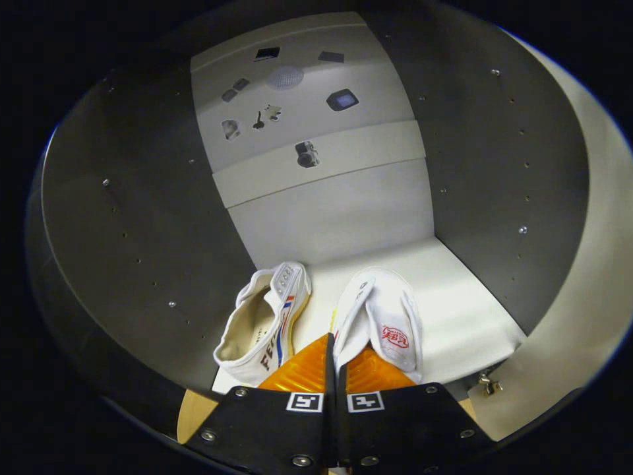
(1) How far back from the lens is the spot at pixel (467, 205)?
Solution: About 20.1 cm.
(2) How far does the camera sit from the spot at pixel (283, 357)?
Solution: About 16.8 cm.
(3) How much further away from here is the spot at pixel (212, 299) than the spot at pixel (510, 221)?
Solution: About 11.8 cm.
